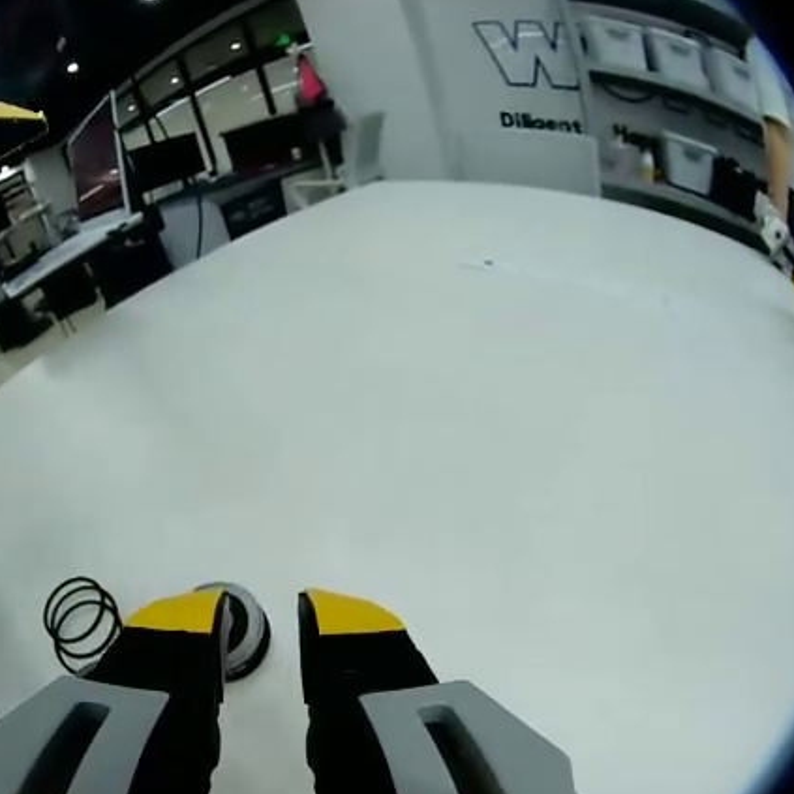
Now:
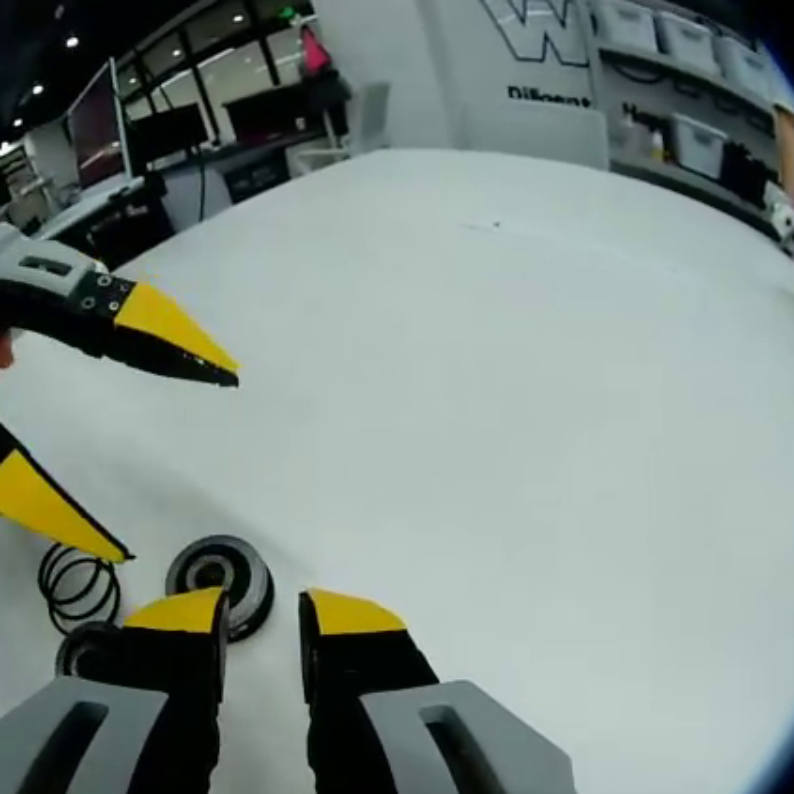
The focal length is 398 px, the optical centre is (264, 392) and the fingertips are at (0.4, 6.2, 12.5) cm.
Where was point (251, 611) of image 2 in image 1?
[250, 652]
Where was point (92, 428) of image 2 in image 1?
[90, 459]
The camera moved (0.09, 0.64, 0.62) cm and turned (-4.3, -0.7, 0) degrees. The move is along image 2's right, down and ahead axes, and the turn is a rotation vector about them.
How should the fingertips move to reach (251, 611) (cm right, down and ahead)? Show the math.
Same point in image 1: (250, 652)
Lens distortion: too large to triangulate
Estimated depth ~ 13.2 cm
Right of the camera ~ -0.5 cm
Down from the camera ~ 8.2 cm
From the fingertips = (right, down, depth) - fingertips = (-0.5, 8.2, 13.2) - (0.4, 6.2, 12.5) = (-0.9, 2.0, 0.7) cm
Between the fingers? no
